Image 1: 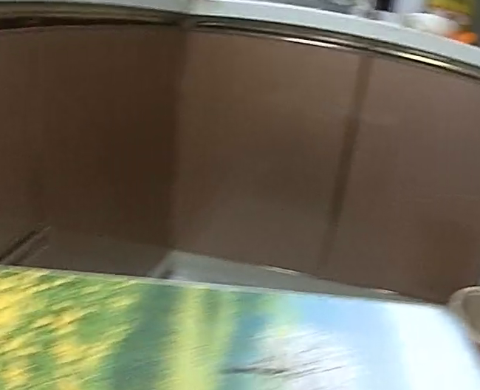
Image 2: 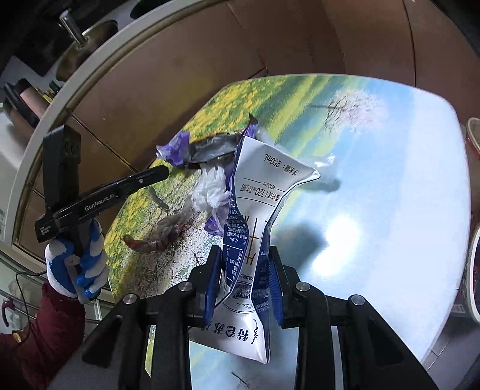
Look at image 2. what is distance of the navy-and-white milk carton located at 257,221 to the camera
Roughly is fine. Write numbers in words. Eleven centimetres.
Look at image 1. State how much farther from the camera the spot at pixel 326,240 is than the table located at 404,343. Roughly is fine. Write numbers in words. Seventy-nine centimetres.
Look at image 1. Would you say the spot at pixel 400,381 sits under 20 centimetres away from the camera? No.
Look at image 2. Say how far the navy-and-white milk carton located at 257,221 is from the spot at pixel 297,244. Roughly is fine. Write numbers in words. Seven centimetres.
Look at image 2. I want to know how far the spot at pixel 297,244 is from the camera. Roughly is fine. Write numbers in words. Sixteen centimetres.
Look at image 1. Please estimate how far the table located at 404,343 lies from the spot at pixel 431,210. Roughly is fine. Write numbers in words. Seventy-eight centimetres.
